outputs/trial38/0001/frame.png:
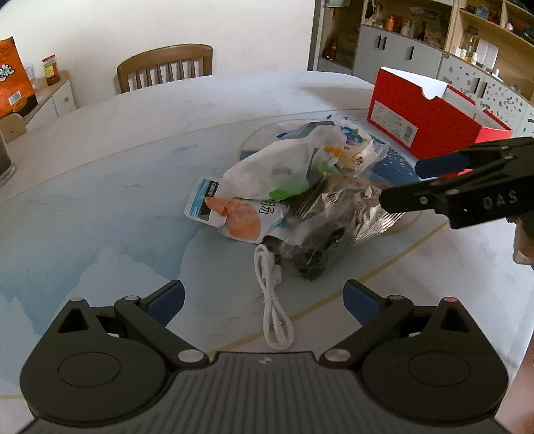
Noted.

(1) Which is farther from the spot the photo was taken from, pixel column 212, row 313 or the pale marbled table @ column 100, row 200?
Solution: the pale marbled table @ column 100, row 200
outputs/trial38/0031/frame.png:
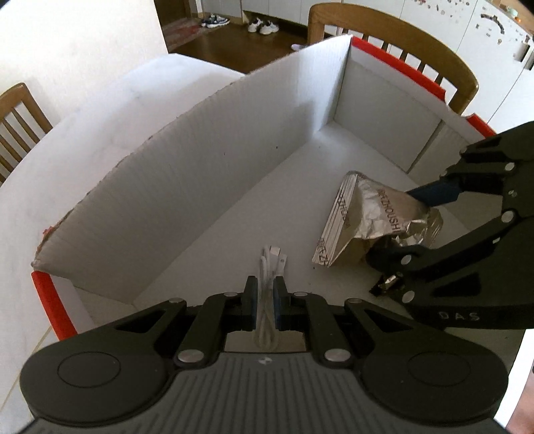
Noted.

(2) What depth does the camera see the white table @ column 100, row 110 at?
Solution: 28.0 centimeters
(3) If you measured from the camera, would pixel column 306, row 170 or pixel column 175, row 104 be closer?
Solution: pixel column 306, row 170
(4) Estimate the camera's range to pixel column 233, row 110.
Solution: 13.5 centimeters
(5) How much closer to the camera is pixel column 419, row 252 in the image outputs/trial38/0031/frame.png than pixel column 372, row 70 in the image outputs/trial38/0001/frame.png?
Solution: 192.0 centimeters
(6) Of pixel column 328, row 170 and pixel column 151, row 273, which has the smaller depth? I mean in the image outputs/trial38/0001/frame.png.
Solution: pixel column 151, row 273
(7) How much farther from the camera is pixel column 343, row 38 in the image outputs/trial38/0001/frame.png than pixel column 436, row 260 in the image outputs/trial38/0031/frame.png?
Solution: 207.7 centimeters
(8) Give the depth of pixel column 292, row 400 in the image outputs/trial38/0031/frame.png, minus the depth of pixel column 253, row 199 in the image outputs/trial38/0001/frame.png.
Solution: -16.6 centimeters
